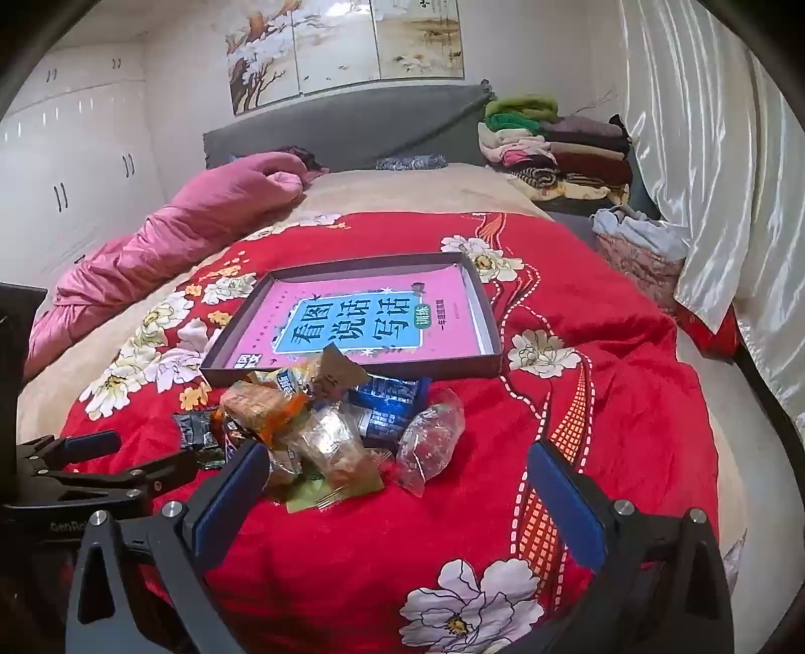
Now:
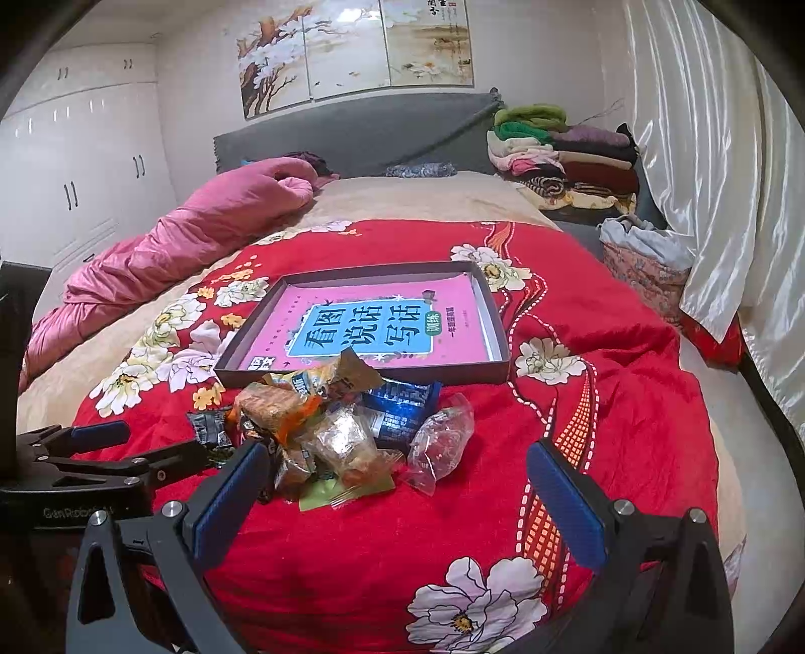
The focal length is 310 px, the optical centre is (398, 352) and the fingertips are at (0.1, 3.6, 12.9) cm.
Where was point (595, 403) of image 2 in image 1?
[591, 396]
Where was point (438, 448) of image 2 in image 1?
[427, 447]
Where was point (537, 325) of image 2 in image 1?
[530, 316]
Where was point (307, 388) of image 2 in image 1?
[292, 386]
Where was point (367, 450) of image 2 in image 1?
[353, 449]
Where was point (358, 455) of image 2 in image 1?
[344, 455]
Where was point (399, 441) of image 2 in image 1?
[387, 439]
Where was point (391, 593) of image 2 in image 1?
[381, 596]
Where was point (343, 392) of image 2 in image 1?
[328, 389]
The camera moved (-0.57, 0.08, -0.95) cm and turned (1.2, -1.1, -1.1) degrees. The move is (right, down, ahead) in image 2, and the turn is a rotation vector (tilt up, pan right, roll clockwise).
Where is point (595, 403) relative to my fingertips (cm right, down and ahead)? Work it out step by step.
Same point in image 1: (591, 396)
Lens distortion: too large to triangulate
Estimated depth: about 23.3 cm
Right of the camera: about 17.6 cm
Down from the camera: about 4.5 cm
Offset = (right, down, depth) - fingertips = (17.6, 4.5, 23.3) - (0.1, 3.6, 12.9) = (17.5, 0.9, 10.4) cm
Would the fingertips close on that exact spot? no
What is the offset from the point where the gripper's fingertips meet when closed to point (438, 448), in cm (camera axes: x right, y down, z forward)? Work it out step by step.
Same point in image 1: (427, 447)
Lens distortion: small
Corrected for the turn = (427, 447) rotated by (-1.2, 1.1, 1.1) degrees = (431, 455)
Shift in x = 431 - 438 = -7 px, too small to triangulate
Estimated depth: about 20.2 cm
Right of the camera: about 2.7 cm
Down from the camera: about 6.5 cm
Offset = (right, down, depth) - fingertips = (2.7, 6.5, 20.2) - (0.1, 3.6, 12.9) = (2.6, 2.9, 7.3) cm
Would the fingertips close on that exact spot? no
